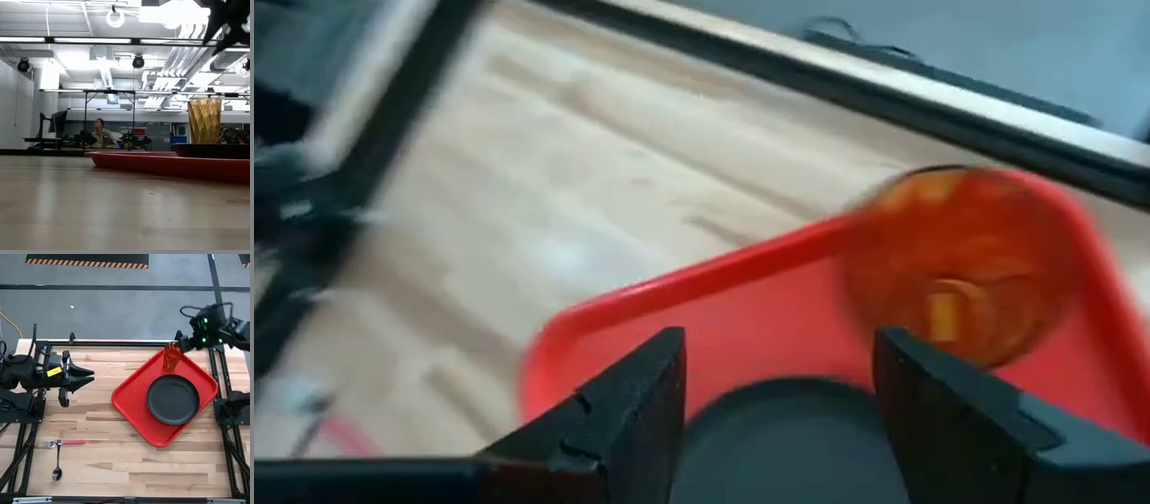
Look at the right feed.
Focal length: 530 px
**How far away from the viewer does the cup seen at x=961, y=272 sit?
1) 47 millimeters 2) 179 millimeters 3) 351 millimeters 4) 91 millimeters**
3

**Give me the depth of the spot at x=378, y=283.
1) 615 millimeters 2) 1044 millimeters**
1

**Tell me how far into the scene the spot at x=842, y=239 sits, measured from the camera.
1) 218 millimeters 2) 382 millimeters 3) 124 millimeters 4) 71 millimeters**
2

